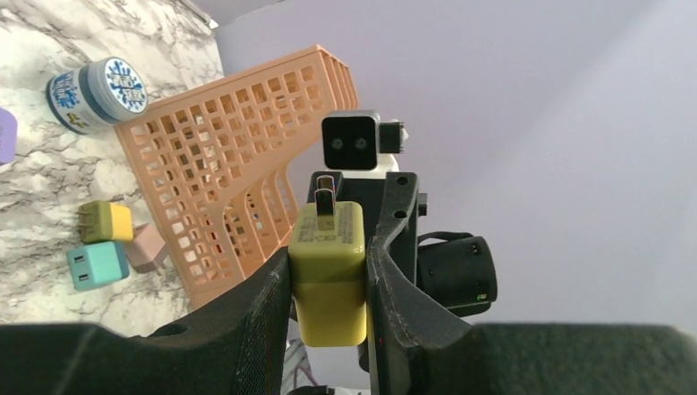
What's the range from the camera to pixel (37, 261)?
That's 13.5 in.

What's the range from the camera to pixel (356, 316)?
That's 5.6 in.

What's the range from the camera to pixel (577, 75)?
That's 30.5 in.

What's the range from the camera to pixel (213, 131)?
That's 18.6 in.

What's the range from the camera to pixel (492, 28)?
That's 31.8 in.

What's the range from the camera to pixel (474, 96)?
That's 31.9 in.

